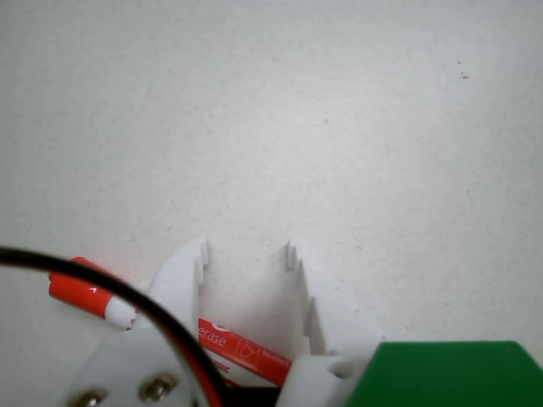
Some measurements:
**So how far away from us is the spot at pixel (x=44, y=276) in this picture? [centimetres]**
About 15.9 centimetres.

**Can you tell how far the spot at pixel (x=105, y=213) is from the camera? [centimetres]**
Roughly 16.0 centimetres from the viewpoint.

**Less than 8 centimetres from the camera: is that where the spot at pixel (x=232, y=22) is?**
nope

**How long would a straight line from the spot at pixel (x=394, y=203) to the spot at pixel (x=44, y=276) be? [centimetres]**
About 19.0 centimetres, straight-line.

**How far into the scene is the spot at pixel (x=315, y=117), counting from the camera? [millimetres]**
I'd estimate 158 millimetres.

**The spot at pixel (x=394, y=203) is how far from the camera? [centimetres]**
Estimated at 15.1 centimetres.

